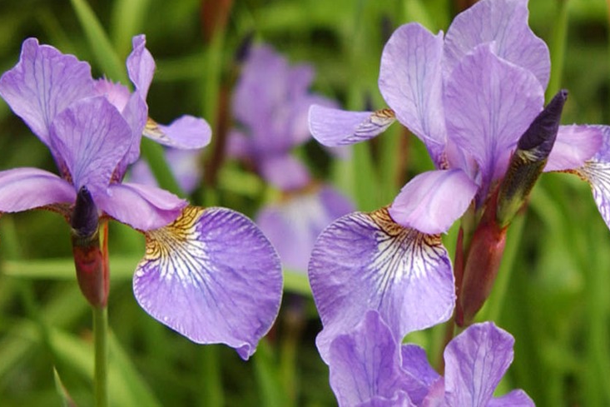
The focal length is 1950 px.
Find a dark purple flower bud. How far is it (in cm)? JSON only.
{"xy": [530, 160], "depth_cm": 33.4}
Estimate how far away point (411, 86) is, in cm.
35.0
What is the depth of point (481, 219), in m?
0.349
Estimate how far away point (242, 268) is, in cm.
34.2
